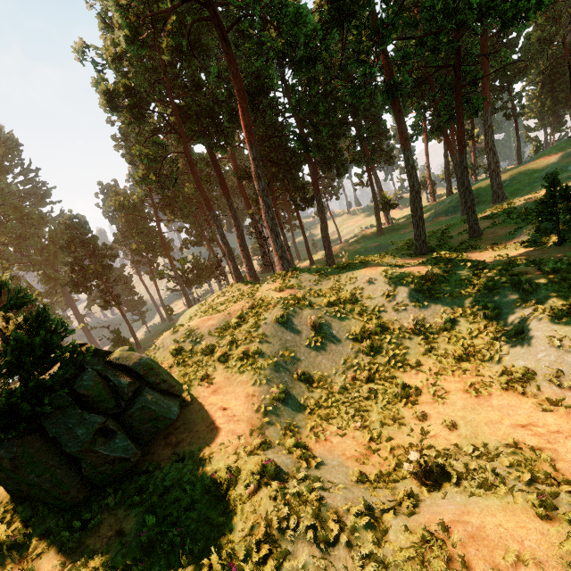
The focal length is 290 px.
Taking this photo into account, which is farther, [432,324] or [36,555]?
[432,324]

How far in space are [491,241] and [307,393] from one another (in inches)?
672

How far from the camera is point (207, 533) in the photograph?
6.20 meters

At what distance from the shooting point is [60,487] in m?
7.22

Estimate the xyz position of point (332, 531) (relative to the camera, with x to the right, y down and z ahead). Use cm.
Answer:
(89, 469, 545)

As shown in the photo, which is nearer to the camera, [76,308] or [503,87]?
[503,87]

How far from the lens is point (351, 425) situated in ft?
29.7

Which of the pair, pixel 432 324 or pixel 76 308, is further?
pixel 76 308

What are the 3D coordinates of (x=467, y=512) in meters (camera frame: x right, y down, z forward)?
(3.30, 4.11, 5.17)

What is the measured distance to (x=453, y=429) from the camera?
7.81 m

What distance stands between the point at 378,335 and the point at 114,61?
30.2 meters

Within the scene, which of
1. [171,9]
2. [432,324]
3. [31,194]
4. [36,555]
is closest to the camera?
[36,555]

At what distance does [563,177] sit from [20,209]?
87.8 metres

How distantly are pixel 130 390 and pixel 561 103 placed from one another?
92797 mm

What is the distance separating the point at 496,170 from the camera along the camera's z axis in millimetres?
34000

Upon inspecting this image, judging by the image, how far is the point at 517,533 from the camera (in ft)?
15.1

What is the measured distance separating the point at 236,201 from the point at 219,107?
173ft

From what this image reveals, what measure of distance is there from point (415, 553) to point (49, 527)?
27.9 ft

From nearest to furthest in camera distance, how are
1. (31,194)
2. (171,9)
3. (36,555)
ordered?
(36,555) < (171,9) < (31,194)

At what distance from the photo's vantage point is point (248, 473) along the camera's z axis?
6766mm

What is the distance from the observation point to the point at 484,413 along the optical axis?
782cm

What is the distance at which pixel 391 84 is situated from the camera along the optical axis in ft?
56.5

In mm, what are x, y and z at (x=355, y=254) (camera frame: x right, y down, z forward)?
(9812, -4312, 40000)
